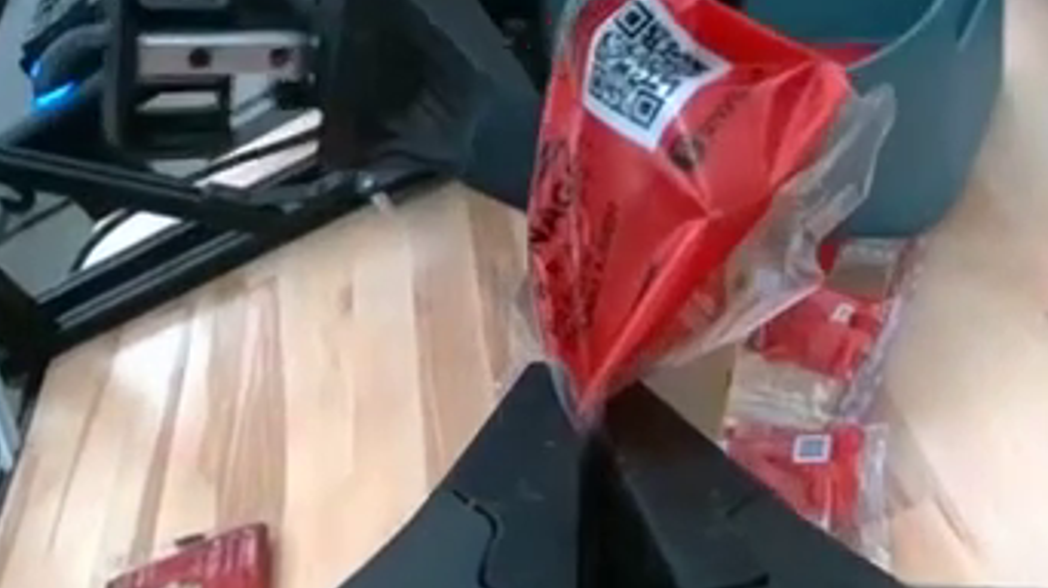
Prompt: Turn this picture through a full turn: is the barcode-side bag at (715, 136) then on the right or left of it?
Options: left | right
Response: right

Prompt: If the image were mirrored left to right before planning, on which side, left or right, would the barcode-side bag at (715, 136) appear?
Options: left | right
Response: left

